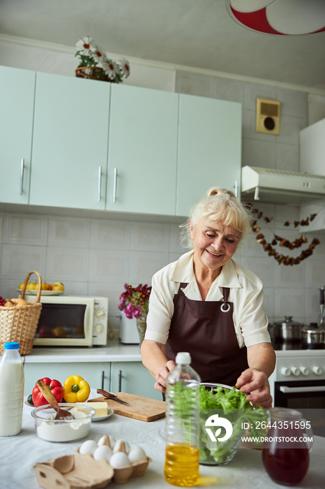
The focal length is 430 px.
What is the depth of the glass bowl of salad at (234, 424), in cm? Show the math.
Endpoints: (222, 384), (222, 465)
Physical size: about 17.3 cm
Size in the image = 465 - 384 = 81 px
Depth = focal length * physical size / size in the image = 430 * 17.3 / 81 = 91.8 cm
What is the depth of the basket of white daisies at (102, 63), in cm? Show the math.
Endpoints: (75, 70), (130, 70)
Physical size: about 32.5 cm
Size in the image = 130 - 75 = 55 px
Depth = focal length * physical size / size in the image = 430 * 32.5 / 55 = 254.1 cm
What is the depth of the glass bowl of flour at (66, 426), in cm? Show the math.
Endpoints: (31, 414), (94, 414)
Physical size: about 15.4 cm
Size in the image = 94 - 31 = 63 px
Depth = focal length * physical size / size in the image = 430 * 15.4 / 63 = 105.1 cm
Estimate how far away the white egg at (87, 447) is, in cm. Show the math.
Endpoints: (79, 447), (97, 447)
Physical size: about 3.7 cm
Size in the image = 97 - 79 = 18 px
Depth = focal length * physical size / size in the image = 430 * 3.7 / 18 = 88.4 cm
